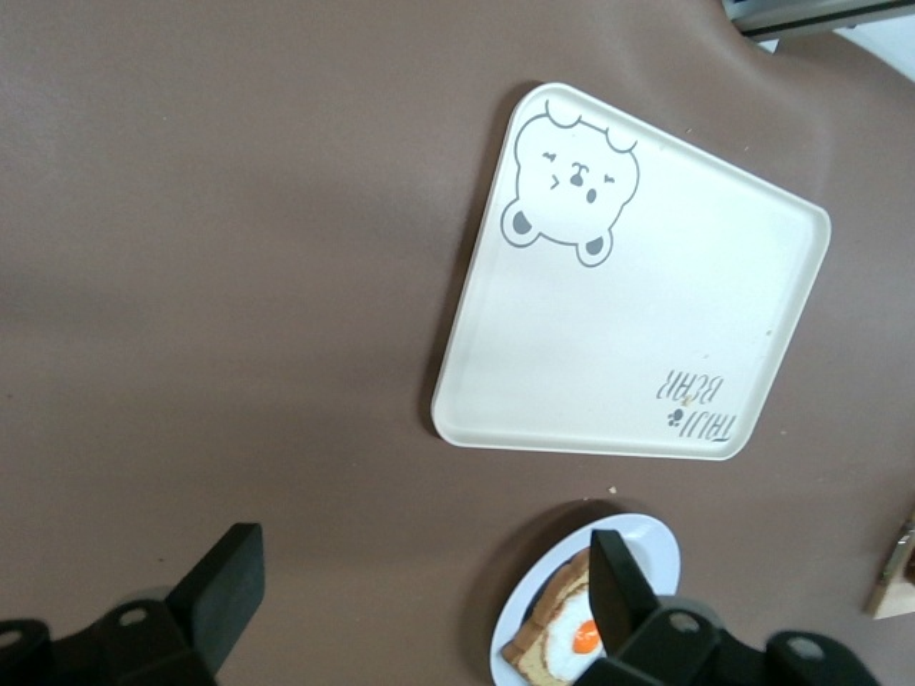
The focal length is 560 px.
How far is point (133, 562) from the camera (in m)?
0.353
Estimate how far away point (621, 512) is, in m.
0.551
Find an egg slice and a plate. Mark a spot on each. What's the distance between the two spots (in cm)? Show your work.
Egg slice: at (574, 646), depth ≈ 50.5 cm
Plate: at (644, 272), depth ≈ 46.1 cm
Gap in the image plane ≈ 34.1 cm
Depth gap = 50.5 - 46.1 = 4.4 cm
Distance = sqrt(gap in the image plane^2 + depth gap^2) = sqrt(34.1^2 + 4.4^2) = 34.4 cm
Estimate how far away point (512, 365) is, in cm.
43.3
